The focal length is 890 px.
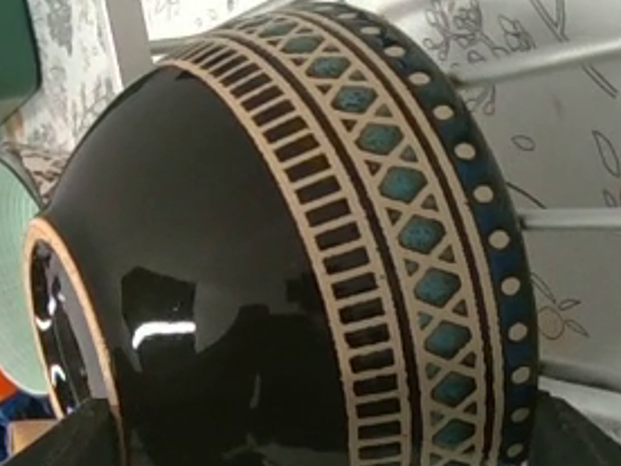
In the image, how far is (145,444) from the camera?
0.131m

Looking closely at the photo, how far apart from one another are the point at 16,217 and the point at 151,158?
325 mm

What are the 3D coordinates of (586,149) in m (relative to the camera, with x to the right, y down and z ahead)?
(0.057, -0.017, 0.182)

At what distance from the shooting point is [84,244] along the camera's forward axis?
132mm

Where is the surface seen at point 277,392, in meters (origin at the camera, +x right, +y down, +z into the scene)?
(-0.004, 0.022, 0.121)

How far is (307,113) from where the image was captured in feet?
0.411

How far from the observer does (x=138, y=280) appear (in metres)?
0.126

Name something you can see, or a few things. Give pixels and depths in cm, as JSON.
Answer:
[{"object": "dark brown patterned bowl", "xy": [295, 314], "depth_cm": 12.0}]

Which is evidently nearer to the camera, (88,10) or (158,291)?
(158,291)

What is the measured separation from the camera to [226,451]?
0.412 feet

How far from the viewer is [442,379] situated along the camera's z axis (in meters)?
0.122

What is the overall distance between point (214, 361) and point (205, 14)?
0.759ft

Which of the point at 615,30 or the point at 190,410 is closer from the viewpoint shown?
the point at 190,410

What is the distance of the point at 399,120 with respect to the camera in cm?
12.6

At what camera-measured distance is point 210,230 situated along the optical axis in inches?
4.84

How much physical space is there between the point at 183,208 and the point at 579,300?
0.340 feet

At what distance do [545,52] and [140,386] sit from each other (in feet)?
0.365

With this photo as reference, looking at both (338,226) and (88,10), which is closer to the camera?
(338,226)
